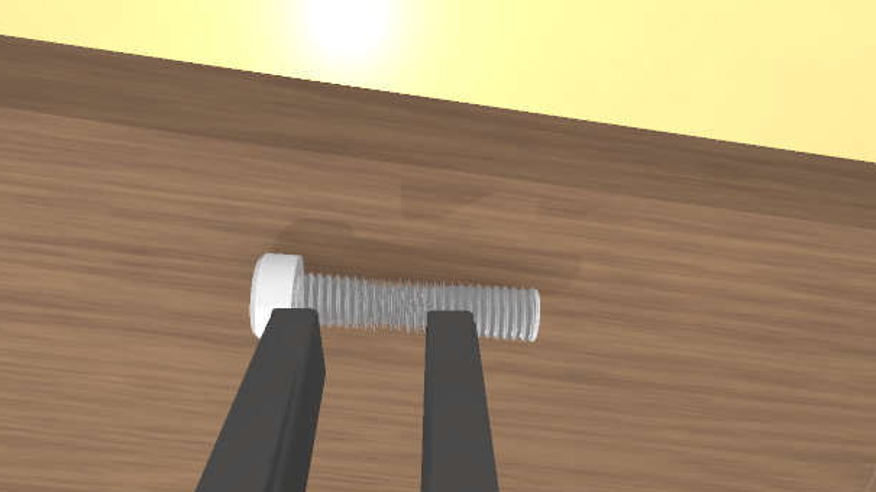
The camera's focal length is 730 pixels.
- the point at (521, 359) sideways distance from gripper: right: 3cm
- the point at (542, 489) sideways distance from gripper: right: 4cm
- range to the bolt seen at (387, 303) from gripper tips: 2cm
- approach-axis distance from the fingertips to the point at (529, 157): 4cm
- end effector approach offset of the point at (542, 489): 3cm
- the point at (529, 157) left or right of hand: right
- fingertip plane to the point at (521, 359): 3cm
